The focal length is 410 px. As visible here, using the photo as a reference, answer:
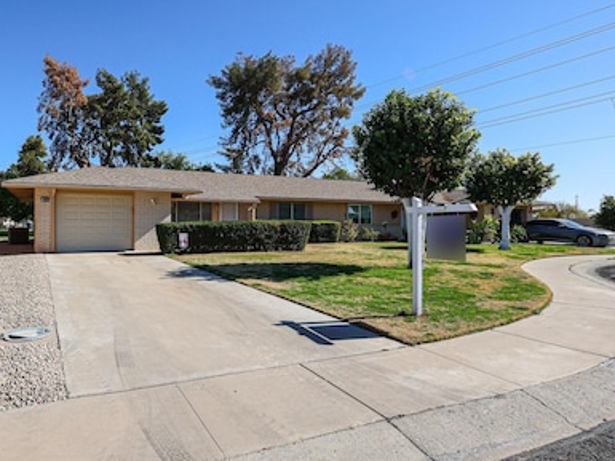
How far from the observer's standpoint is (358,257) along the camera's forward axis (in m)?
15.3

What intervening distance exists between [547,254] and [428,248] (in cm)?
1416

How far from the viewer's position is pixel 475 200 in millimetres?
21760

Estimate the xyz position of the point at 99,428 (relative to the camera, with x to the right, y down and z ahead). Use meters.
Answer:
(-1.63, 1.55, 3.04)

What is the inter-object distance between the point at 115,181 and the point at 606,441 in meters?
16.3

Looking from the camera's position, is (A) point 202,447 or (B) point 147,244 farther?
(B) point 147,244

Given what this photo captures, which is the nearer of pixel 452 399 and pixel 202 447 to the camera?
pixel 202 447

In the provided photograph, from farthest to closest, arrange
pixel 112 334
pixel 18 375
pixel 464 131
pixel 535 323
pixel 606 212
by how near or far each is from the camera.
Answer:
1. pixel 606 212
2. pixel 464 131
3. pixel 535 323
4. pixel 112 334
5. pixel 18 375

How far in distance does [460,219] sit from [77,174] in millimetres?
15079

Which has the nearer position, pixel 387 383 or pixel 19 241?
pixel 387 383

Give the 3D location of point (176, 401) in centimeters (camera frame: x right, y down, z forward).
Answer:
(-119, 154, 361)

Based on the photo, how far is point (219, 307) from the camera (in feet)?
23.6

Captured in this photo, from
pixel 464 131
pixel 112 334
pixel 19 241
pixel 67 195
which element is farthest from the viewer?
pixel 19 241

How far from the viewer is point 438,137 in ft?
39.2

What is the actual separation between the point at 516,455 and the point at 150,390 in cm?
300

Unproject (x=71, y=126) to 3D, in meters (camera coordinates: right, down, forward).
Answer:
(-18.85, -8.30, 29.88)

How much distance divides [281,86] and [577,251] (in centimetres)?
2211

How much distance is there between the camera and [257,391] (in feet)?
13.0

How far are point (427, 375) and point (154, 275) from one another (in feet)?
25.0

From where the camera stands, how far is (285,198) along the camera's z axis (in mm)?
22620

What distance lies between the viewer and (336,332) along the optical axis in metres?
6.06

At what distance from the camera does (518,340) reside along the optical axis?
6.24 m

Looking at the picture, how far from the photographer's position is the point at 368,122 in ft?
41.2
